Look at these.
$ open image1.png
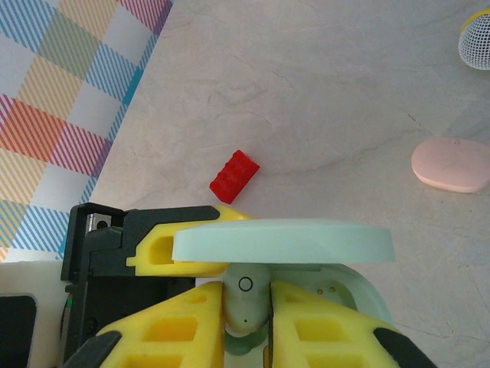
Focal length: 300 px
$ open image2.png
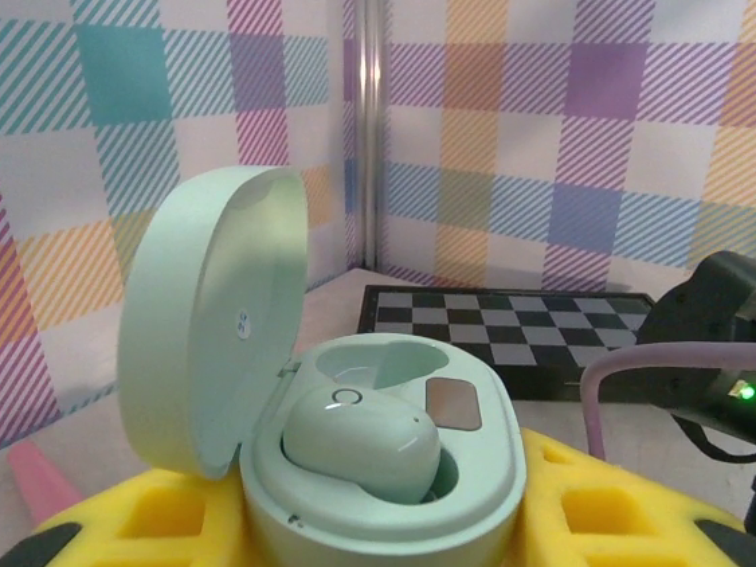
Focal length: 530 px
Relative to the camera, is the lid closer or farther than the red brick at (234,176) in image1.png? closer
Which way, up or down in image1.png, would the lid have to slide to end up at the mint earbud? down
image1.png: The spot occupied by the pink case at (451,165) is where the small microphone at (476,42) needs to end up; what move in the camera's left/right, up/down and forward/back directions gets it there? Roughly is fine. left 0.03 m / down 0.10 m / back 0.01 m
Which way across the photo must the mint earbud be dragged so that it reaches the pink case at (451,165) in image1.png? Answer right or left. right
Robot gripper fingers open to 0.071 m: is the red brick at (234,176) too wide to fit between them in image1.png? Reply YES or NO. NO
